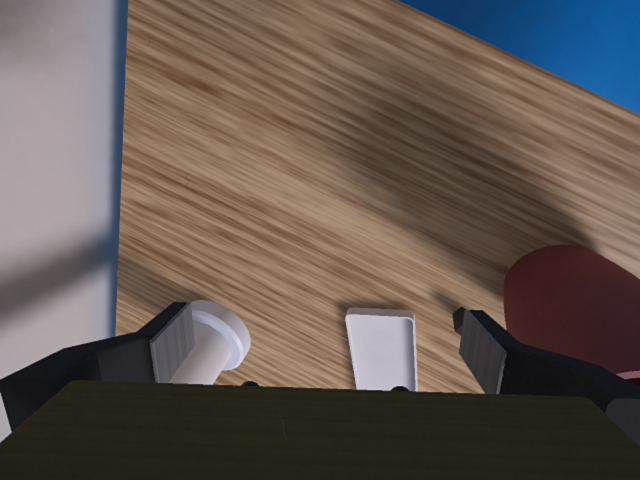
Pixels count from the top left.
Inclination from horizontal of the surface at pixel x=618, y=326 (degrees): 89
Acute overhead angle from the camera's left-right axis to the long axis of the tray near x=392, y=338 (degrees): 80
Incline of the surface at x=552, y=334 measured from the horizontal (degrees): 89
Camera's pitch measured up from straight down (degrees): 32
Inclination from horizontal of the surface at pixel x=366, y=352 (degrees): 0
